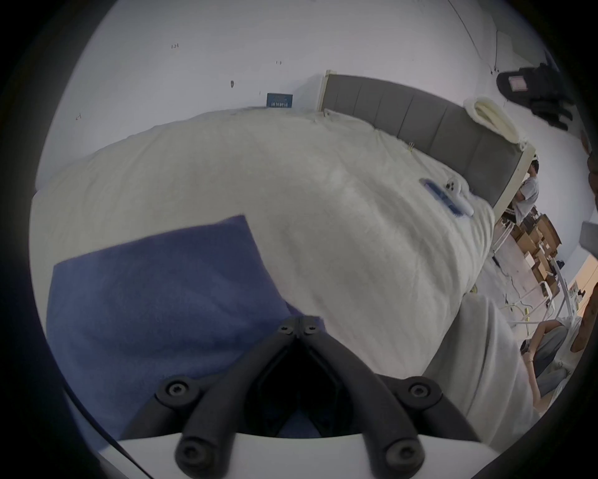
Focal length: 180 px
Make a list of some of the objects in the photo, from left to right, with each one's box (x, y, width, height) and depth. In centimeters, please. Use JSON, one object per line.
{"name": "white bed sheet", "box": [30, 109, 464, 268], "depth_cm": 24.0}
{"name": "blue card", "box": [267, 93, 26, 15], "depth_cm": 87.9}

